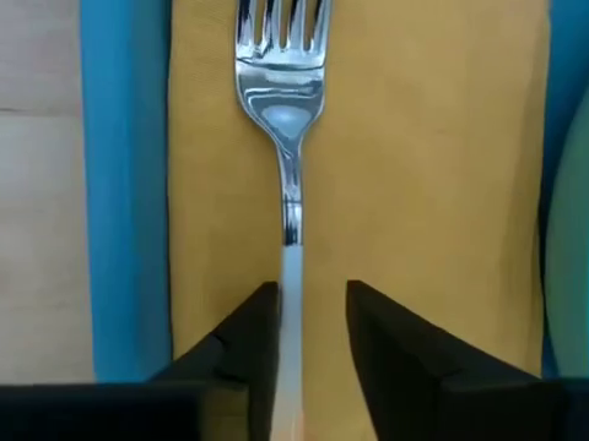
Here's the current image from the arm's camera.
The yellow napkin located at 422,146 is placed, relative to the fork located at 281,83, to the right in this shot.
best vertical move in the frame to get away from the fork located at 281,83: down
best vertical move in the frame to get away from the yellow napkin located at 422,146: down
